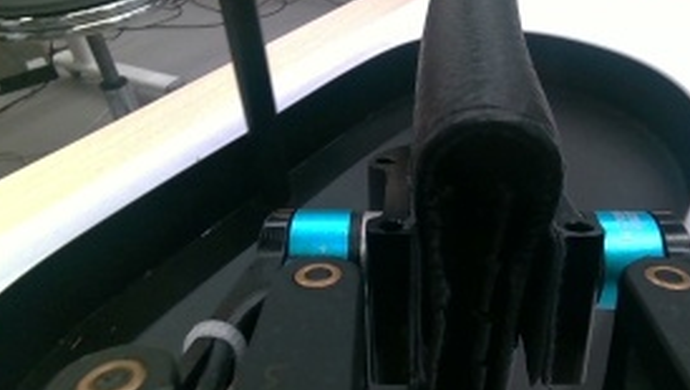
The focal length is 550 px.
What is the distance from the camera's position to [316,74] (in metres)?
0.331

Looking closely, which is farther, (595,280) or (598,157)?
(598,157)

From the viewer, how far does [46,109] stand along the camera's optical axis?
1.680 meters

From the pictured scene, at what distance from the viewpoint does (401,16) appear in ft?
1.250

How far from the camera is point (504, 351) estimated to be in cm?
8.3

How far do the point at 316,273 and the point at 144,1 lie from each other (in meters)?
0.930

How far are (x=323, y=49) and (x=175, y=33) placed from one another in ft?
5.986

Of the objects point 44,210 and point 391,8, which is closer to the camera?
point 44,210

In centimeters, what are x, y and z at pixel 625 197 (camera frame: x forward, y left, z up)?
(21.0, -11.5, -0.1)

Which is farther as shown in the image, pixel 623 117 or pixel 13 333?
pixel 623 117

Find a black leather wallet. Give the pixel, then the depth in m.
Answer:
[482, 114], 0.070 m

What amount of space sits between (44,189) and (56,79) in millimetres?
1753

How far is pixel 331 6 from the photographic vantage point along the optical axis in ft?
6.863

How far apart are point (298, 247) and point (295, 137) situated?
15.6 cm

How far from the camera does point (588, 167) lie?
0.227m

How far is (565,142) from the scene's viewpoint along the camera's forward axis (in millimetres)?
242

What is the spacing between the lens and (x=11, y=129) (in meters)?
1.614

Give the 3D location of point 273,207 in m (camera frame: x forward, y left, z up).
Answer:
(0.227, 0.028, -0.005)
